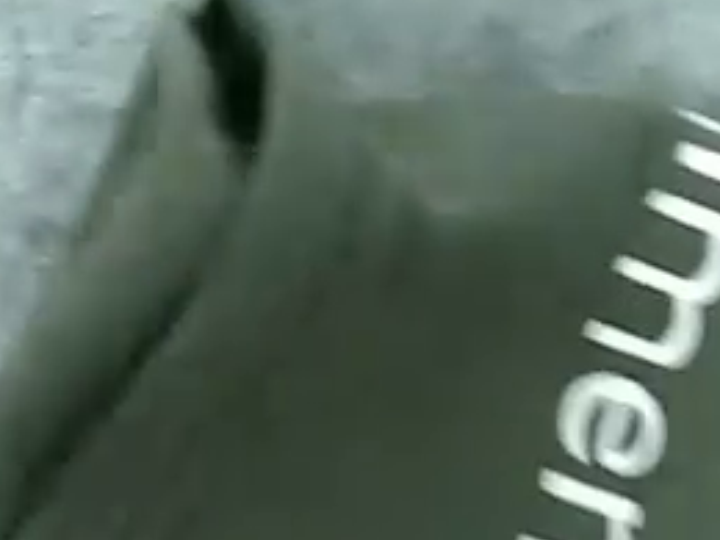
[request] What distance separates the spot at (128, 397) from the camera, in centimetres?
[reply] 15.0 cm
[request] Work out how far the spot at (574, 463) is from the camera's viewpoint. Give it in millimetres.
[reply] 159 mm
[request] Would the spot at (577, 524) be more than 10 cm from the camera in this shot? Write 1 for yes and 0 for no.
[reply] 1
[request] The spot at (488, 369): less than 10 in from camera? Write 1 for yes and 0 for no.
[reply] 1
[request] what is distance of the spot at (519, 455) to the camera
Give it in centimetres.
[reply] 15.7 cm
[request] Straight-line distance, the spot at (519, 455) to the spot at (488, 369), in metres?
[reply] 0.011 m
